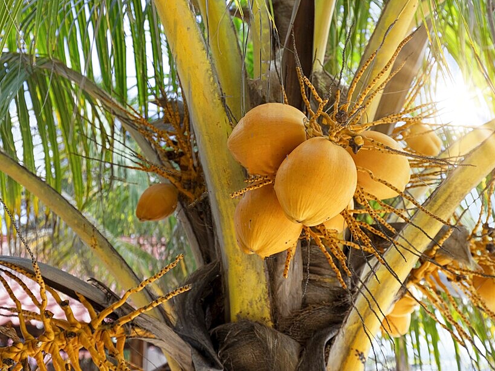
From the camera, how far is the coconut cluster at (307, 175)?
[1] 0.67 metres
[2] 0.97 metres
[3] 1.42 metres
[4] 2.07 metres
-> 4
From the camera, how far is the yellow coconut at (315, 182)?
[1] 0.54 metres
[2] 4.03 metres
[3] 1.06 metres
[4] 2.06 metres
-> 4
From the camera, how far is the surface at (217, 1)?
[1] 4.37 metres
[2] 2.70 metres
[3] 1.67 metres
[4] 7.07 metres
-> 2
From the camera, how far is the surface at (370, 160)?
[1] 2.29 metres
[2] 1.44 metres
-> 1
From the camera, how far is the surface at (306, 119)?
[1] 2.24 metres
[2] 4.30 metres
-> 1
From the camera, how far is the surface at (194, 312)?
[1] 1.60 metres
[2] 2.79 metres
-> 2
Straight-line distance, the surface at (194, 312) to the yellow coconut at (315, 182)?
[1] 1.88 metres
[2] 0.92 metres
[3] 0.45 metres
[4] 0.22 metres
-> 2
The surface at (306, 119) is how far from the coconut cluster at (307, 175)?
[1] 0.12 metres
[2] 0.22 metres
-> 2
